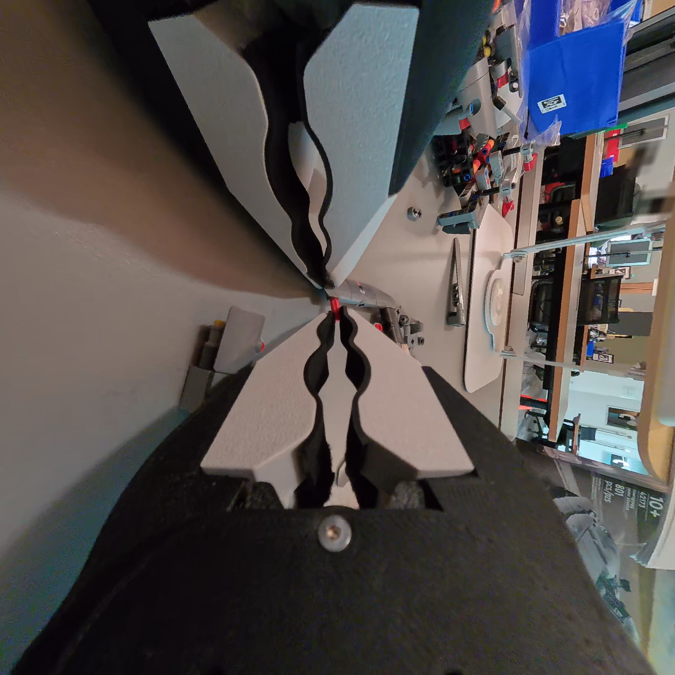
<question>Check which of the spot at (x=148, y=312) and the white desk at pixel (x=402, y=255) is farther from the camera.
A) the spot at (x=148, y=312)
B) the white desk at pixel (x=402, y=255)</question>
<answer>B</answer>
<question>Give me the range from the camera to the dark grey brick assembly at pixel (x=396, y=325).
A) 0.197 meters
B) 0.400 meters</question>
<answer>A</answer>
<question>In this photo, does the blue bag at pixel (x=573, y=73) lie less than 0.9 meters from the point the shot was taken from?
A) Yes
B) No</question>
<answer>A</answer>
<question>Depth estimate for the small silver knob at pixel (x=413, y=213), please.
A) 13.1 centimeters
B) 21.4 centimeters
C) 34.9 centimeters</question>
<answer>B</answer>
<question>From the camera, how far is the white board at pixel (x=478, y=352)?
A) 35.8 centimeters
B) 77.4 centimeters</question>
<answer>A</answer>
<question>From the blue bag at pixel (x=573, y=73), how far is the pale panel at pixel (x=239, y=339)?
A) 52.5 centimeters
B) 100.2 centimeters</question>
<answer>A</answer>
